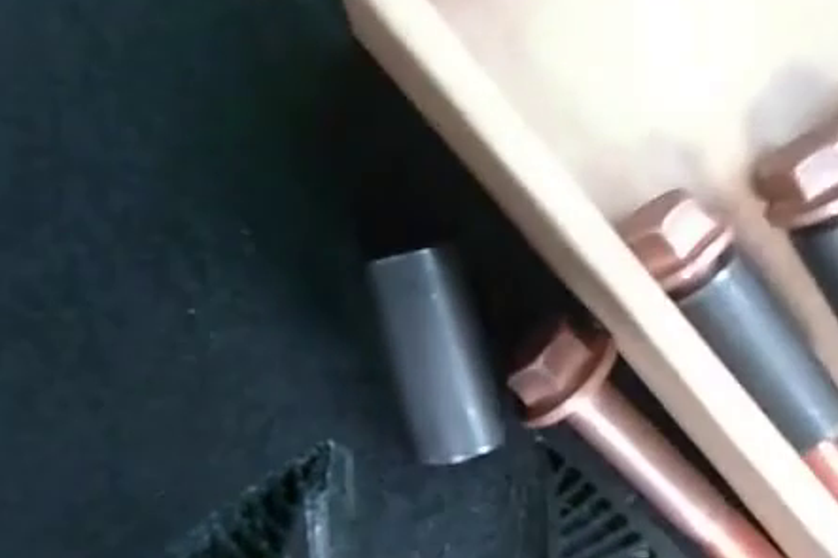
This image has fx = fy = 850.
Physically, the loose grey sleeve is about four centimetres in length.
The depth of the bare copper bolt is fifteen centimetres.
